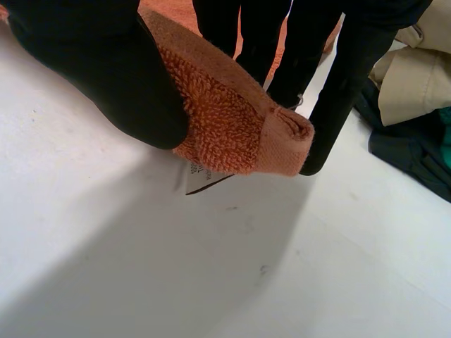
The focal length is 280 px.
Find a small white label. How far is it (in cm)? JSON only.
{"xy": [205, 178], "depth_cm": 15.6}
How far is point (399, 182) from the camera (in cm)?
22.4
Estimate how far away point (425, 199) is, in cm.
21.9
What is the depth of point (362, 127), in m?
0.265
